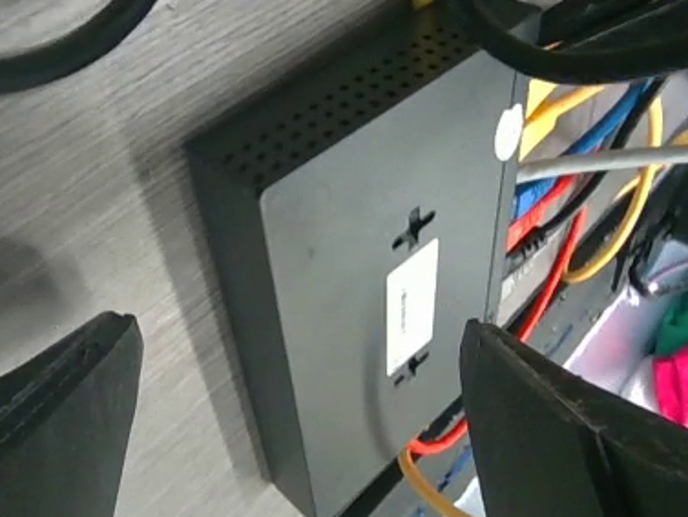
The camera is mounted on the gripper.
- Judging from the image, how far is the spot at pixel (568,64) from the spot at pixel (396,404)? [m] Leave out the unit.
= 0.137
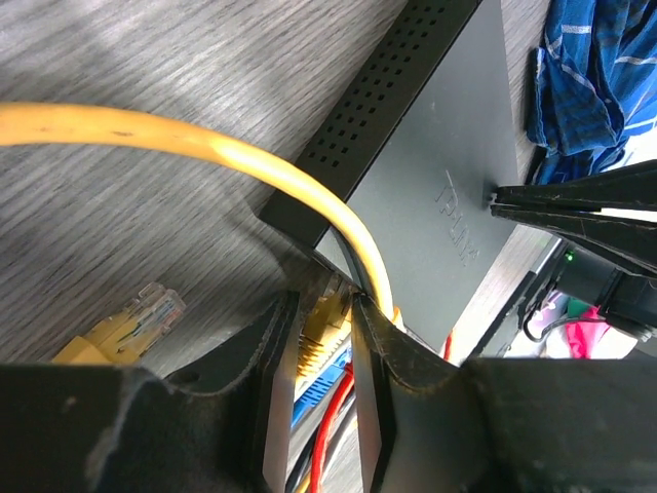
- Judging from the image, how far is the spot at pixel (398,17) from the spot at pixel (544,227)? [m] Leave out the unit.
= 0.108
